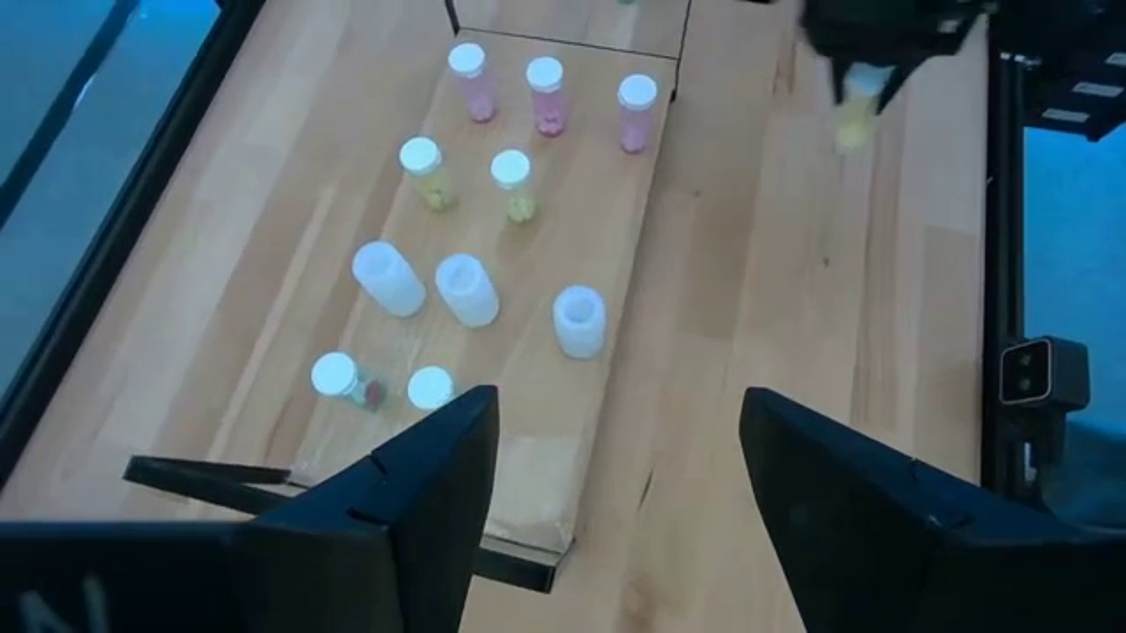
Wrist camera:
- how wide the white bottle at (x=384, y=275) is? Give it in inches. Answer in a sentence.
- The estimated width of the white bottle at (x=384, y=275) is 1.3 inches.
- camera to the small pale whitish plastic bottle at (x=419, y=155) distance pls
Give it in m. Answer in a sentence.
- In camera coordinates, the small pale whitish plastic bottle at (x=419, y=155) has a depth of 0.393 meters.
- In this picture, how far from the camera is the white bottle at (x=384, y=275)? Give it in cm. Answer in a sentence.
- The z-distance from the camera to the white bottle at (x=384, y=275) is 36.7 centimeters.
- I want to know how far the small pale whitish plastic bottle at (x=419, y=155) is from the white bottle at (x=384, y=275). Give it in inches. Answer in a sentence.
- The vector from the small pale whitish plastic bottle at (x=419, y=155) to the white bottle at (x=384, y=275) has a length of 3.5 inches.
